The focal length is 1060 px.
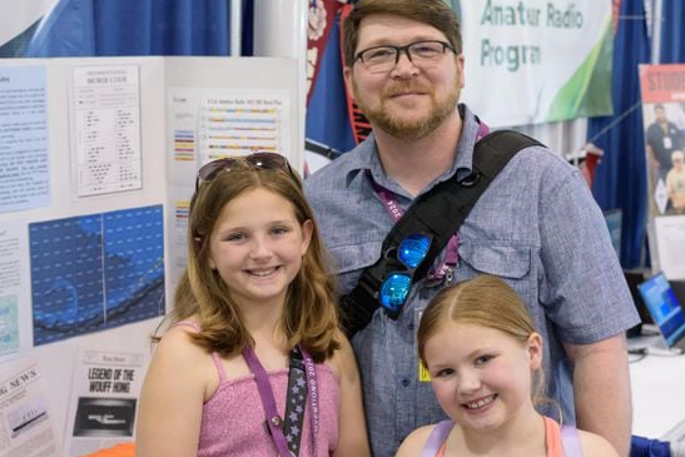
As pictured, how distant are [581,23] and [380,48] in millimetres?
3142

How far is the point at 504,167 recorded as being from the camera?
169 centimetres

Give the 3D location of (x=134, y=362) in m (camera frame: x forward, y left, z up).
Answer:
(2.37, 0.46, -0.30)

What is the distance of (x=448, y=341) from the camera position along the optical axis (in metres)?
1.48

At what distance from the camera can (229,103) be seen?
2.45 meters

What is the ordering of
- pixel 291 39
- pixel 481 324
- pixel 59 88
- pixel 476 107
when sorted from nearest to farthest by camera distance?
1. pixel 481 324
2. pixel 59 88
3. pixel 291 39
4. pixel 476 107

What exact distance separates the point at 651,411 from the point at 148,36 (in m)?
1.72

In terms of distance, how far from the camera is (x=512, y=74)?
13.5 feet

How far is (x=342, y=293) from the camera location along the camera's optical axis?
1762 mm

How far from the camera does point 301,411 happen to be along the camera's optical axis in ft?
5.42

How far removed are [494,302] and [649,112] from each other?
3.21 m

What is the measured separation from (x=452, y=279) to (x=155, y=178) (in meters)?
0.97

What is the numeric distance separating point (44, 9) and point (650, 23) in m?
3.84

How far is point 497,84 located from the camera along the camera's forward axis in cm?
402

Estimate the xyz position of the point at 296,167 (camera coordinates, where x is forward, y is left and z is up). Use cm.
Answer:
(252, 11, 15)

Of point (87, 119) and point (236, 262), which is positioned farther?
point (87, 119)

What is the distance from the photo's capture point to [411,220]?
169cm

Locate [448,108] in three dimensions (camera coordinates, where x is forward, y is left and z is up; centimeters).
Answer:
(168, -17, 19)

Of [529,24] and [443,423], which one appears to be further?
[529,24]

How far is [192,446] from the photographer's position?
5.13 ft

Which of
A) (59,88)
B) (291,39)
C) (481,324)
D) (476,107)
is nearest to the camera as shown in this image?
(481,324)

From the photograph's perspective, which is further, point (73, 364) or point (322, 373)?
point (73, 364)

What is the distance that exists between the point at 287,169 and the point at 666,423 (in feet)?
5.35
